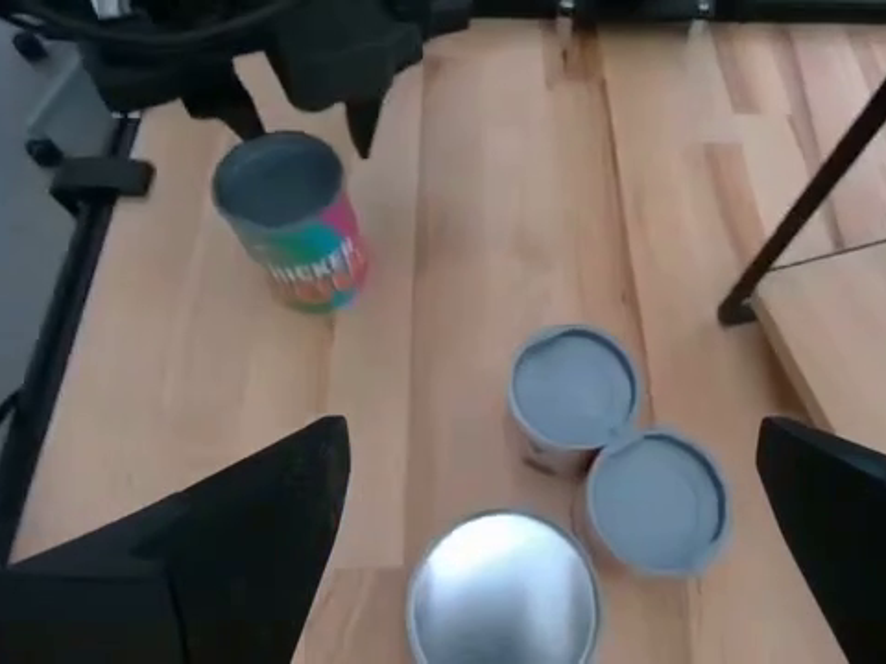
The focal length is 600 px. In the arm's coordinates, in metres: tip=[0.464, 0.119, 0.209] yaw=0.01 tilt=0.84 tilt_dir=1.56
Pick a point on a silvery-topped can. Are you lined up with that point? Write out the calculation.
Silvery-topped can: pixel (502, 592)
Spot straight below the gripper: (527, 542)
Error right in the image ≈ -0.008 m
Error up in the image ≈ -0.017 m
Image right, in the arm's axes = (cos(yaw), sin(yaw)) = (cos(0.01), sin(0.01)) = (1.000, 0.010)
Image up, in the arm's axes = (-sin(yaw), cos(yaw)) = (-0.010, 1.000)
Move = error right × image right + error up × image up = -0.008 × (1.000, 0.010) + (-0.017) × (-0.010, 1.000) = (-0.008, -0.017) m
Goal = tip + move = (0.464, 0.119) + (-0.008, -0.017) = (0.456, 0.102) m
Length of the move = √((-0.008)² + (-0.017)²) = 0.019 m
Lined up (within 0.02 m)? 0.019 < 0.02, so yes
